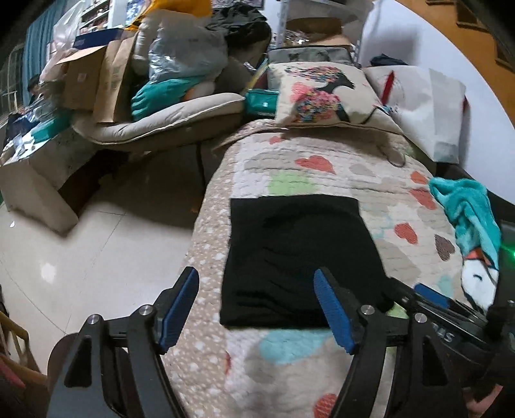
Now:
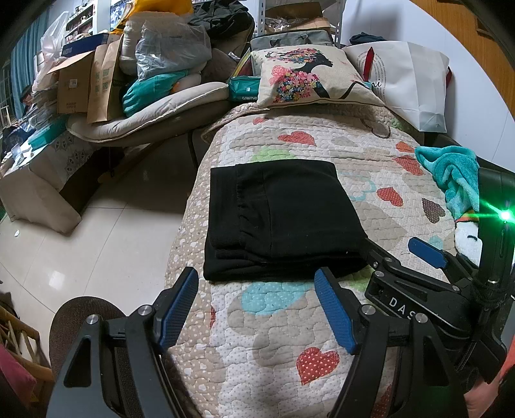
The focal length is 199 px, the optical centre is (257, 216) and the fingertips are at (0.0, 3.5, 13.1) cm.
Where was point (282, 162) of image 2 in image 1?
[307, 197]
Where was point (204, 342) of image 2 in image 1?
[218, 387]
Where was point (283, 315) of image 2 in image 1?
[303, 363]
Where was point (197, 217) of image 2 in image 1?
[208, 248]
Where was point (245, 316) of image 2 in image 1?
[263, 364]
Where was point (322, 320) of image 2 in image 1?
[340, 367]
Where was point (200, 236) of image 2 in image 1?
[212, 271]
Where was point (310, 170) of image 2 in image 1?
[335, 208]
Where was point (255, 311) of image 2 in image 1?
[274, 359]
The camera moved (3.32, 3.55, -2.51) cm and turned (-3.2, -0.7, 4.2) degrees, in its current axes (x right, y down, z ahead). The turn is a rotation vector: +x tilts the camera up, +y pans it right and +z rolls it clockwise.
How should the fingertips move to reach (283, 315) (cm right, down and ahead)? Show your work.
Same point in image 1: (303, 363)
Lens distortion: too large to triangulate
Depth ≈ 20.1 cm
Right of the camera ≈ 2.9 cm
Down from the camera ≈ 11.0 cm
Offset = (right, down, depth) - fingertips = (2.9, 11.0, 20.1) - (0.0, 3.5, 13.1) = (2.9, 7.5, 7.0) cm
Between the fingers? no
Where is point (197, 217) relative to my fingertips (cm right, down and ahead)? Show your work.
Same point in image 1: (208, 248)
Lens distortion: small
With the camera's turn undone = (208, 248) rotated by (3.2, 0.7, -4.2) degrees = (213, 240)
Parallax in y = 240 - 217 = 23 px
Pixels from centre = 240 - 216 = 24 px
Depth = (focal length · move down - pixels from centre · move ahead) / parallax = (199 · 3.55 - 24 · (-2.51)) / 23 = (706.45 - (-60.24)) / 23 = 766.69 / 23 = 33.3 cm
Right of the camera ≈ -10.4 cm
Down from the camera ≈ 0.2 cm
Offset = (right, down, depth) - fingertips = (-10.4, 0.2, 33.3) - (0.0, 3.5, 13.1) = (-10.4, -3.3, 20.2) cm
Between the fingers? no
